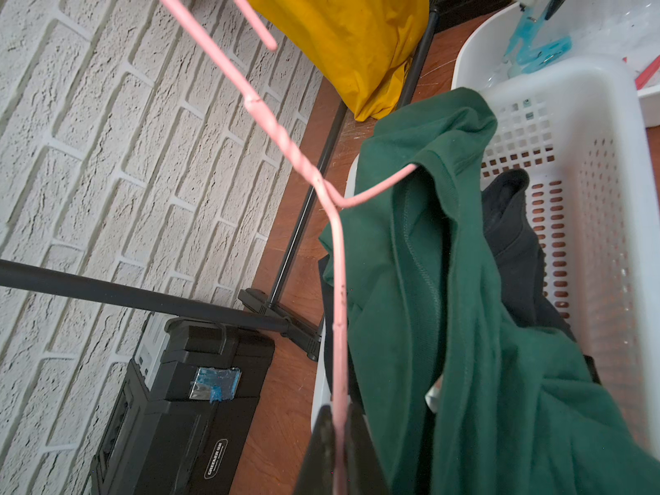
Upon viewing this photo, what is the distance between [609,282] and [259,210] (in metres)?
0.635

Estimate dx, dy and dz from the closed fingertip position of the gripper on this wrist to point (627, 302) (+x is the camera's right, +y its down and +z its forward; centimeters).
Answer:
(18.4, -2.1, 7.2)

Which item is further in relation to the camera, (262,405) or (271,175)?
(271,175)

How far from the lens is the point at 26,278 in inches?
10.60

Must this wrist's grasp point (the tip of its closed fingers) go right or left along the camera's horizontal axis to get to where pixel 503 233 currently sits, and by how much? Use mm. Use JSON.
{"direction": "right", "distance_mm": 145}

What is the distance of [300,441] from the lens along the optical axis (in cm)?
43.4

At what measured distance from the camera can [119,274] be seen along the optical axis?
53.5 centimetres

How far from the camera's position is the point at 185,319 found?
1.521 ft

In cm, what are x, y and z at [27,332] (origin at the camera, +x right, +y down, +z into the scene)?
(-48.7, 12.8, 46.7)

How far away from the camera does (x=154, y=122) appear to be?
0.543 meters

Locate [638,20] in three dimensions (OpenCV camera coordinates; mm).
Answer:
(328, -226, 287)

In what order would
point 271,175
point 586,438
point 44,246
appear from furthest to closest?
point 271,175 > point 44,246 > point 586,438

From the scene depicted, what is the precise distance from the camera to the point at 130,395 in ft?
1.555

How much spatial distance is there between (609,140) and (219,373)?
52.6cm

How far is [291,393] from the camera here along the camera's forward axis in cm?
47.9

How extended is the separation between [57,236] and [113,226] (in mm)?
74

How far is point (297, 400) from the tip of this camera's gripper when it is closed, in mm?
421

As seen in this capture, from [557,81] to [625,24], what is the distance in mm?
168

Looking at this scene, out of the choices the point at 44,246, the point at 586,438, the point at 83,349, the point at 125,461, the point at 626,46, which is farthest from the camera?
the point at 83,349

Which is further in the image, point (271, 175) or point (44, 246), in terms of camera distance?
point (271, 175)

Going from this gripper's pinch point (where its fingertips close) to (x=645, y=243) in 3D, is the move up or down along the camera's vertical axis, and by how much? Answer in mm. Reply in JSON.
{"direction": "up", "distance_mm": 55}

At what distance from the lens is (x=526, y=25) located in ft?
1.067

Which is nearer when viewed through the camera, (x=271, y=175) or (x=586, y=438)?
(x=586, y=438)

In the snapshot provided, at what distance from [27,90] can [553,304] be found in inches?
28.96

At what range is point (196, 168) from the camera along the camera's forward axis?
59.7 centimetres

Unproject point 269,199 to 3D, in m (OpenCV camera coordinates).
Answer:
(-0.150, -0.112, 0.706)

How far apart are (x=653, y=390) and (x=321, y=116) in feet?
2.288
